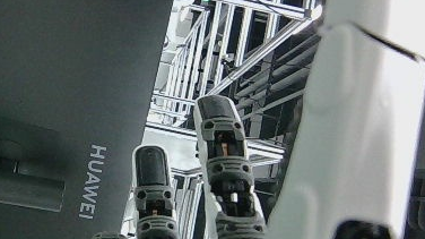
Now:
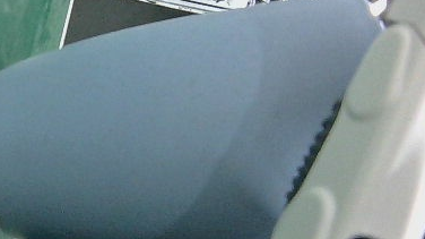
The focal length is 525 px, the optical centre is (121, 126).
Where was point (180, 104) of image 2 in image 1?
moved
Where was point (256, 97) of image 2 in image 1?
moved
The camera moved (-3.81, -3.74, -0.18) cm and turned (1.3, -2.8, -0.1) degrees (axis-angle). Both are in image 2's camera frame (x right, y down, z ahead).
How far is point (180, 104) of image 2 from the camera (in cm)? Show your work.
Same point in image 1: it moved, so can't triangulate
Depth ≈ 10.6 cm
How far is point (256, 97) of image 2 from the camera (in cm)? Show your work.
Same point in image 1: it moved, so can't triangulate
Depth ≈ 10.3 cm
